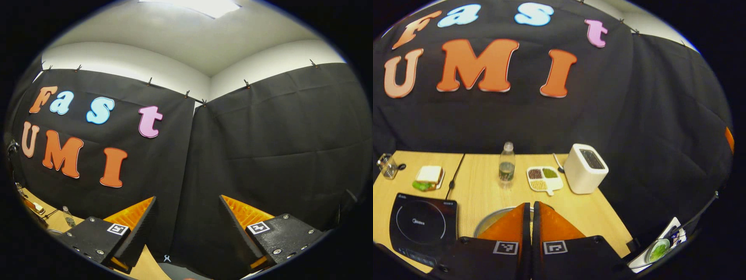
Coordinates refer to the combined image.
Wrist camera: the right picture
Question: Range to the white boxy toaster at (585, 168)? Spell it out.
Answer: fifty centimetres

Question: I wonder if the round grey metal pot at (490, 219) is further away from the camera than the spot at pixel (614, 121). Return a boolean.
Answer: false

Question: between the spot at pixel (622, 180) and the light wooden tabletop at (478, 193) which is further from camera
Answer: the spot at pixel (622, 180)

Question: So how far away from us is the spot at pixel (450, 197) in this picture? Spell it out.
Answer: thirty-four centimetres

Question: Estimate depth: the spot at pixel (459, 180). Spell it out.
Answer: forty-three centimetres

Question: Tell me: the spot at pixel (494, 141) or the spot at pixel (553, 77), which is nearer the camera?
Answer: the spot at pixel (553, 77)

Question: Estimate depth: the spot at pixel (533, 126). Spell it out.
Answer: sixty-nine centimetres

